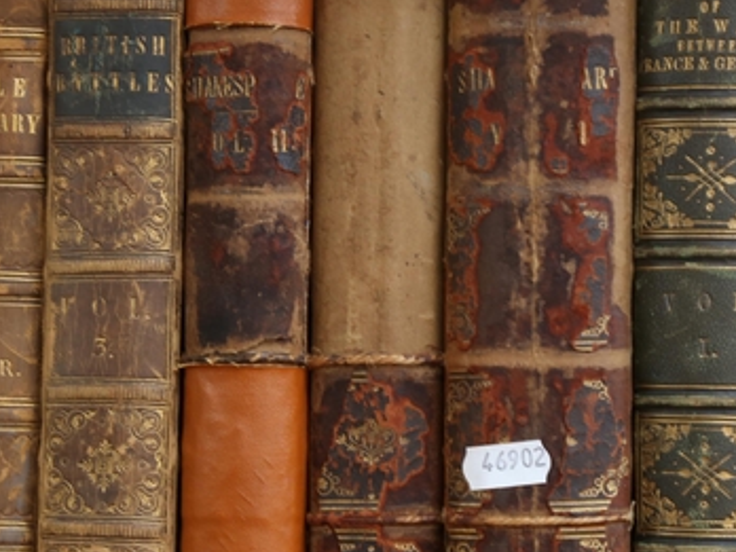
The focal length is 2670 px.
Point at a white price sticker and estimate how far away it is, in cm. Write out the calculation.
Position in the image: (506, 466)
Endpoints: (464, 470), (550, 460)
Size in pixels = sqrt((550 - 464)**2 + (470 - 460)**2) = 87 px
Physical size ~ 2.6 cm
Depth = focal length * physical size / size in pixels = 2670 * 2.6 / 87 = 79.8 cm
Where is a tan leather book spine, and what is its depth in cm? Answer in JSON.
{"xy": [540, 284], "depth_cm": 78.7}
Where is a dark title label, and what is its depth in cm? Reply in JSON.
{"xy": [715, 28], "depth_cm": 79.3}
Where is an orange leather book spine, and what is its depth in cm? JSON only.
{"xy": [246, 299], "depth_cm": 79.9}
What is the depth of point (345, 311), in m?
0.80
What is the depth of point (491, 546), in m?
0.79
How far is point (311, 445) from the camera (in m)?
0.80
